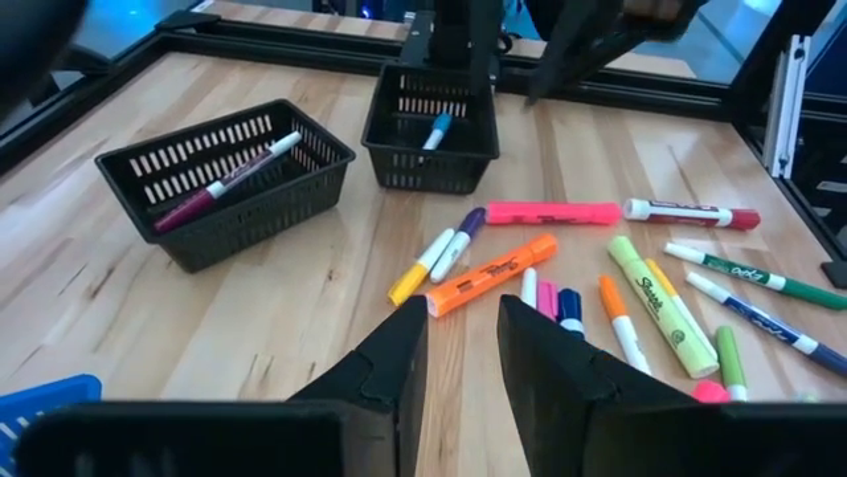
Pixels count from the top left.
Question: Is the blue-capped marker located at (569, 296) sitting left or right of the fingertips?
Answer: right

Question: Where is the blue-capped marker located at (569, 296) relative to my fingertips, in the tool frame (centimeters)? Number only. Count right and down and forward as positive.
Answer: +8.9, +8.2, +17.2

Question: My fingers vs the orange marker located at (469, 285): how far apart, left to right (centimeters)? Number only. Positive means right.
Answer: +1.9

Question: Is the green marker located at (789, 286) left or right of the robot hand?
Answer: right

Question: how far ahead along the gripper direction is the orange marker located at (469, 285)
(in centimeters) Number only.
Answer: 17.6

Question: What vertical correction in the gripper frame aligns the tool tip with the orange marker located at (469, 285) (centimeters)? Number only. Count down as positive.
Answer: +7.5

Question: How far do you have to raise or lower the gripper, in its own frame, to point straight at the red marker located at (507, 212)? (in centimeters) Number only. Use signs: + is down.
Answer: +4.4

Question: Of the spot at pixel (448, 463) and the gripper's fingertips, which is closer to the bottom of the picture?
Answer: the spot at pixel (448, 463)

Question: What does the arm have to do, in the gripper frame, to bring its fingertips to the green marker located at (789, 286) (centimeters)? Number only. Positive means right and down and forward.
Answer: +27.2, +9.0, +20.4

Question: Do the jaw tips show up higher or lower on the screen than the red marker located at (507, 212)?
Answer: lower

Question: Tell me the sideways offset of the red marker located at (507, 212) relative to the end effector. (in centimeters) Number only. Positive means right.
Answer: +5.7

